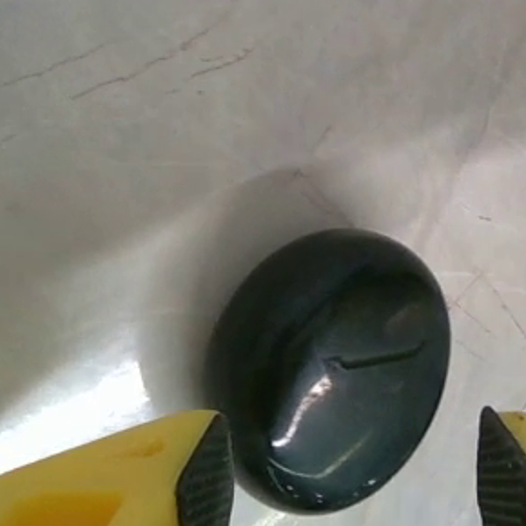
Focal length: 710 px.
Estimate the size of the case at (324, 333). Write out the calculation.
Physical size ≈ 4.6 cm
Edges: (297, 241), (373, 492)
Size in pixels = sqrt((373 - 297)^2 + (492 - 241)^2) = 262 px
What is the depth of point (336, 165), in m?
0.133
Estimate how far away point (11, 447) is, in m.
0.099
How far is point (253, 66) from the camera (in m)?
0.117
